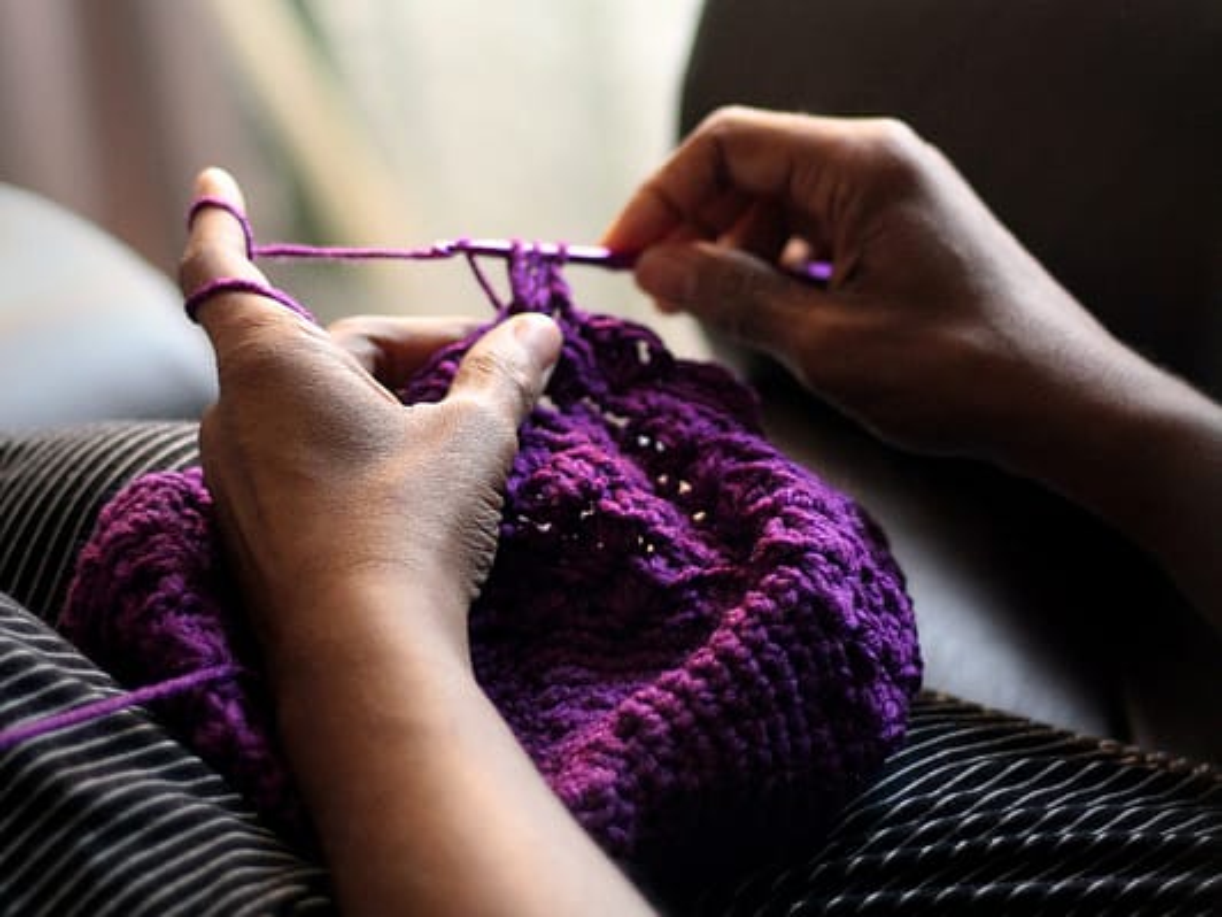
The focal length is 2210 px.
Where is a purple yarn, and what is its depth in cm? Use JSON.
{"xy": [586, 607], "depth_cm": 79.4}
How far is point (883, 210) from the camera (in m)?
0.941
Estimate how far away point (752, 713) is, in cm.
73.2
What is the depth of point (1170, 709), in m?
0.953
